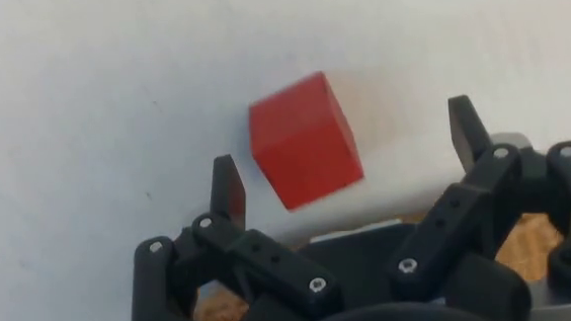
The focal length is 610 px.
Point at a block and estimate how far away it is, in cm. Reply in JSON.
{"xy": [304, 151], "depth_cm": 33.3}
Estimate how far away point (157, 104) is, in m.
0.368
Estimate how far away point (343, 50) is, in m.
0.351
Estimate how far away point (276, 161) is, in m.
0.337
